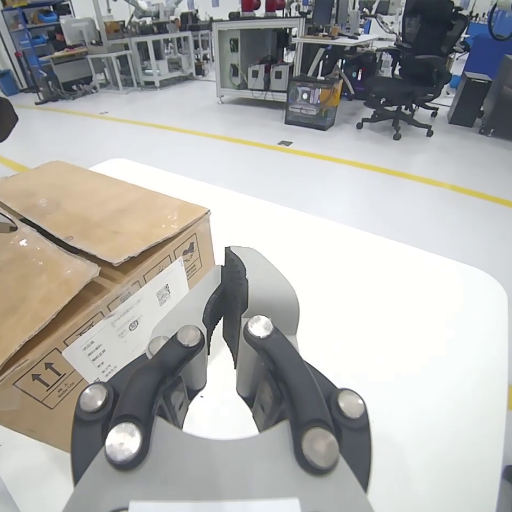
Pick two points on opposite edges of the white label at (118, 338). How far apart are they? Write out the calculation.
Physical size: about 12.5 cm
Edges: (78, 371), (187, 283)
Size in pixels = sqrt((187 - 78)^2 + (371 - 283)^2) = 140 px
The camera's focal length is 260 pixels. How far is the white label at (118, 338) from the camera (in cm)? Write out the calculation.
Distance from the camera = focal length * physical size / size in pixels = 260 * 12.5 / 140 = 23.2 cm
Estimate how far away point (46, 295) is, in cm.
19.1
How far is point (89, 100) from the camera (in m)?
4.167
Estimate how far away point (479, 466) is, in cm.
22.5
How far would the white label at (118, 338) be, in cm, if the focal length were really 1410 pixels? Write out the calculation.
Distance from the camera = focal length * physical size / size in pixels = 1410 * 12.5 / 140 = 125.9 cm
